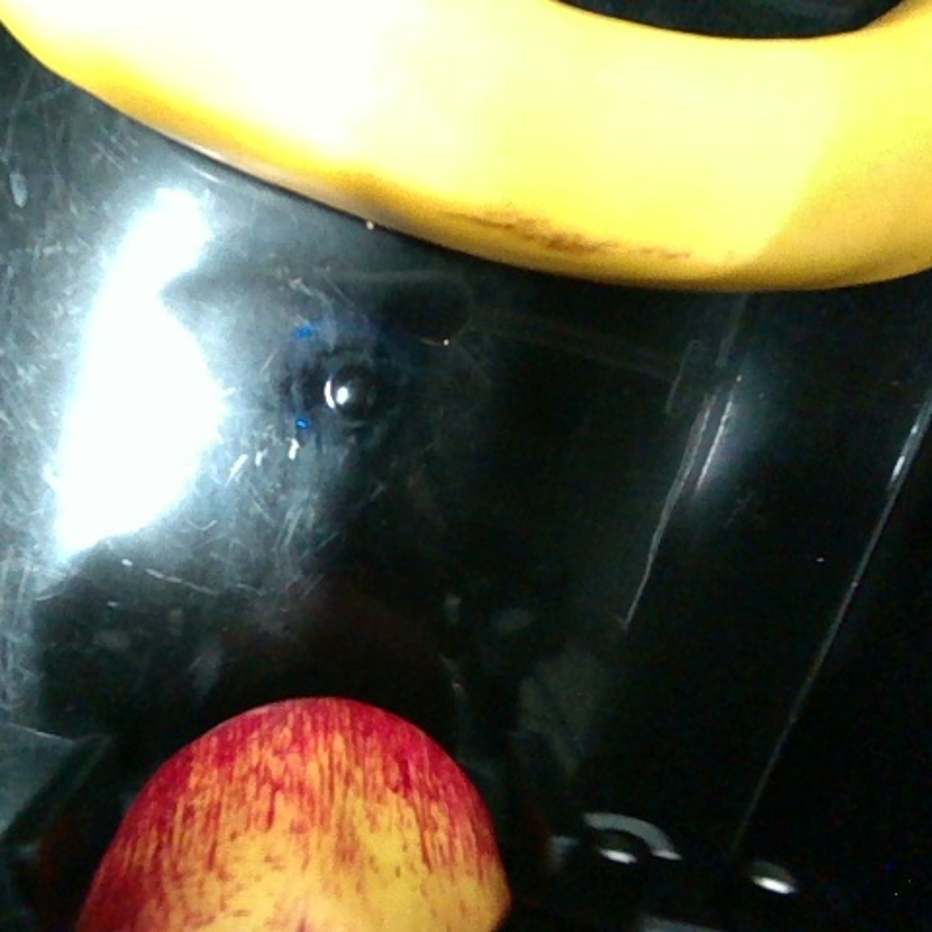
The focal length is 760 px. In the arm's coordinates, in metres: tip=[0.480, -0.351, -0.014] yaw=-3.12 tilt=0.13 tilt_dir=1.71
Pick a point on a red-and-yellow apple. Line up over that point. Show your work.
Red-and-yellow apple: at (299, 816)
Where the gripper would land: (316, 758)
Offset right in the image ≈ 0.002 m
Offset up in the image ≈ 0.027 m (as if seen from straight overhead; perspective puts the point's pixel below the landing spot)
Image right, in the arm's axes = (cos(yaw), sin(yaw)) = (cos(-3.12), sin(-3.12)) = (-1.000, -0.022)
Image up, in the arm's axes = (-sin(yaw), cos(yaw)) = (0.022, -1.000)
Move = offset right * image right + offset up * image up = 0.002 * (-1.000, -0.022) + 0.027 * (0.022, -1.000) = (-0.001, -0.027) m
Target = tip + move = (0.480, -0.351) + (-0.001, -0.027) = (0.479, -0.378) m
Distance to move = sqrt((-0.001)^2 + (-0.027)^2) = 0.027 m
Already lined up (within 0.02 m)? 0.027 >= 0.02, so no
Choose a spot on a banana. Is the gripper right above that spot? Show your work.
Banana: at (513, 136)
Where the gripper would land: (316, 758)
Offset right in the image ≈ 0.033 m
Offset up in the image ≈ 0.117 m
Image right, in the arm's axes = (cos(yaw), sin(yaw)) = (cos(-3.12), sin(-3.12)) = (-1.000, -0.022)
Image up, in the arm's axes = (-sin(yaw), cos(yaw)) = (0.022, -1.000)
Move = offset right * image right + offset up * image up = 0.033 * (-1.000, -0.022) + 0.117 * (0.022, -1.000) = (-0.030, -0.118) m
Target = tip + move = (0.480, -0.351) + (-0.030, -0.118) = (0.450, -0.469) m
Distance to move = sqrt((-0.030)^2 + (-0.118)^2) = 0.122 m
Lined up (within 0.02 m)? 0.122 >= 0.02, so no
